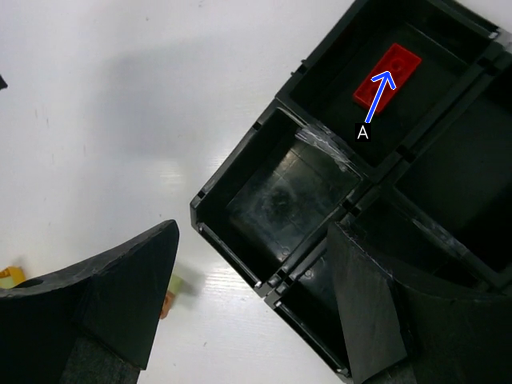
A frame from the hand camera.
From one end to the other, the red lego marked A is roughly 2.6 in.
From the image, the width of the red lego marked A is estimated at 1.3 in.
